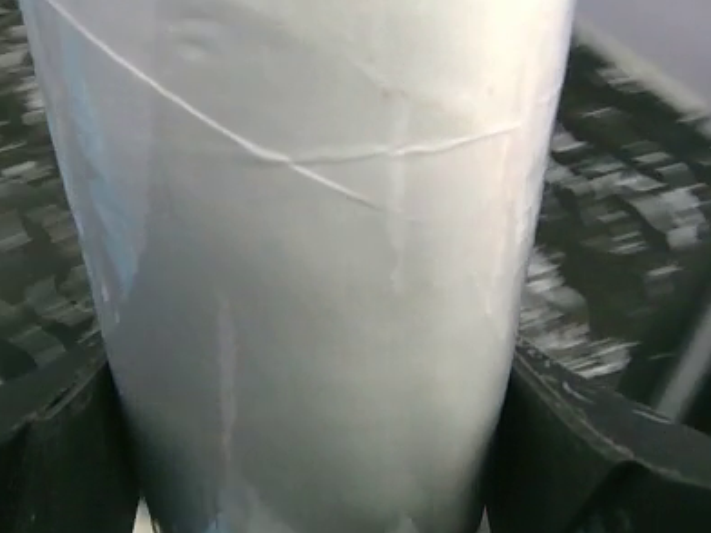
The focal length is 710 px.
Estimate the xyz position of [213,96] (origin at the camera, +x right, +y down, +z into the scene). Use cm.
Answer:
(-1.4, -1.6, 6.6)

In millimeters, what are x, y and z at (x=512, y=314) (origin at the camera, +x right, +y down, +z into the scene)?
(22, 7, 100)

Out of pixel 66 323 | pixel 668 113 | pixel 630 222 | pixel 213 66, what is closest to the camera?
pixel 213 66

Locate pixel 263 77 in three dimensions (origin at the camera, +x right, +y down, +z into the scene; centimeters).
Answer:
(-0.9, -1.8, 6.5)

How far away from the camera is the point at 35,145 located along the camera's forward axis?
492mm

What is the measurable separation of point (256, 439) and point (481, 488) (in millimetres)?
42

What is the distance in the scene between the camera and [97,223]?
0.272 feet

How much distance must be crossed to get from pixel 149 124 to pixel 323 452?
0.047m

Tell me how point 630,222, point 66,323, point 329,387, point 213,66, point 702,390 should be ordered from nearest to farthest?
point 213,66
point 329,387
point 66,323
point 702,390
point 630,222

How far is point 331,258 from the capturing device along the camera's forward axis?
0.076 metres

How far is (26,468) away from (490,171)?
0.060 meters

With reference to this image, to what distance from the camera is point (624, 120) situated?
62.5cm

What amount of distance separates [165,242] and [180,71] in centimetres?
2.0

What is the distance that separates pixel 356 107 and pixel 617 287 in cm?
52.8

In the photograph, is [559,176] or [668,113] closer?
[559,176]

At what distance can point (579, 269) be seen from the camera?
0.553 m

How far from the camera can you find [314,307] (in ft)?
0.260

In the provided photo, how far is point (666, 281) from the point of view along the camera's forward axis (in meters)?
0.567

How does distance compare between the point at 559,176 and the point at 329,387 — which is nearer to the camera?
the point at 329,387

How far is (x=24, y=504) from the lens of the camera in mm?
75

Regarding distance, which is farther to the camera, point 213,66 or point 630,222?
point 630,222

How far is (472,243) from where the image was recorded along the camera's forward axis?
83mm

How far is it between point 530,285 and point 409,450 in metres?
0.462
